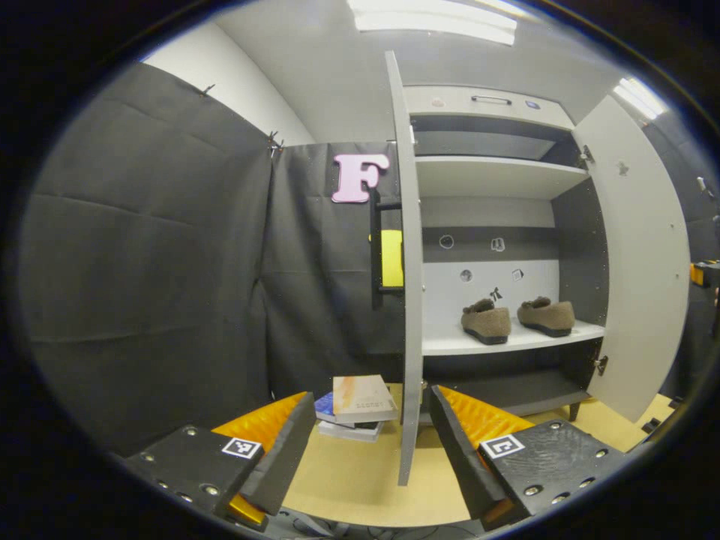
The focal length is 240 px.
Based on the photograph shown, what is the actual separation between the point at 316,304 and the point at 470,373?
2.598 feet

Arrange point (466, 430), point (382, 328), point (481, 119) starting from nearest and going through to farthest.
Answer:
1. point (466, 430)
2. point (481, 119)
3. point (382, 328)

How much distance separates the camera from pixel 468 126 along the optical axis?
536 mm

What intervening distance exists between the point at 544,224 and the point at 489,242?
0.251 m

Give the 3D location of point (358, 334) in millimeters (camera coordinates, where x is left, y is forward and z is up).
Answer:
(10, 1125, -357)

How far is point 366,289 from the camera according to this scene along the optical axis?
1.120 metres

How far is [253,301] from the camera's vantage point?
117.9 centimetres

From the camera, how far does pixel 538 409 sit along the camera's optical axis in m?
0.449

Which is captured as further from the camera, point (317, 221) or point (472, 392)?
point (317, 221)

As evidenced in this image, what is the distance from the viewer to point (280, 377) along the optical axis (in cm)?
118.5

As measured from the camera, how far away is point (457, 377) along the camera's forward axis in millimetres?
773

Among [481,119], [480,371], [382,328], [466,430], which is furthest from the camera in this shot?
[382,328]

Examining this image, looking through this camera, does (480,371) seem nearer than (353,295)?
Yes

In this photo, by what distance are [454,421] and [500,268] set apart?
0.759m

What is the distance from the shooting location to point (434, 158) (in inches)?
20.53

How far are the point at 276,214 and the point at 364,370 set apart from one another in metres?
1.055

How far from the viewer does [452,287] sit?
2.490 ft

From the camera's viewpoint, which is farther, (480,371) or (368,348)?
(368,348)

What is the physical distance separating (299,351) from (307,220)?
0.778 metres

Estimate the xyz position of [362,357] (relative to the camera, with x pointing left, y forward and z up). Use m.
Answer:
(-0.011, 1.119, -0.491)

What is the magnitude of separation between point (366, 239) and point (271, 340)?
790 millimetres

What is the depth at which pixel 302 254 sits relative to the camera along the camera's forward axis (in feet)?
3.922

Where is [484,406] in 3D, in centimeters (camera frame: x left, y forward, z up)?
(-7.3, 10.6, -9.2)
